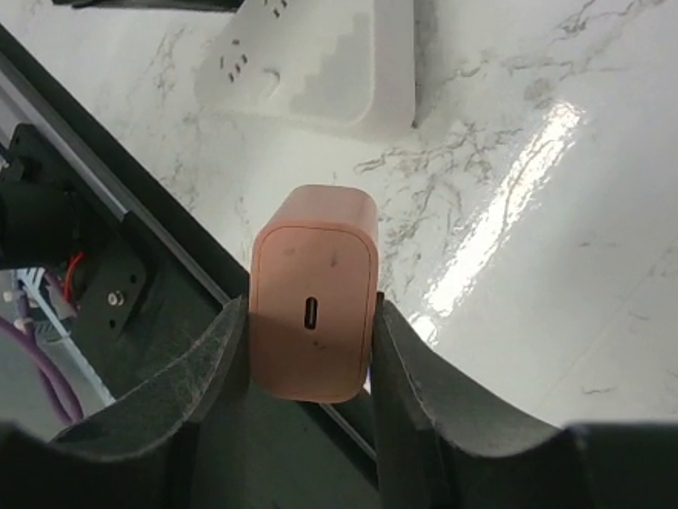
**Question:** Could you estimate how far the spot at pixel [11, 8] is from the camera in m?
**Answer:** 0.494

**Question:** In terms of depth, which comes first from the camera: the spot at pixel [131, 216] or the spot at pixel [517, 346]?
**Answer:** spot at pixel [517, 346]

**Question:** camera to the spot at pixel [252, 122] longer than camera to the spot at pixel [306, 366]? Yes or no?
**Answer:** yes

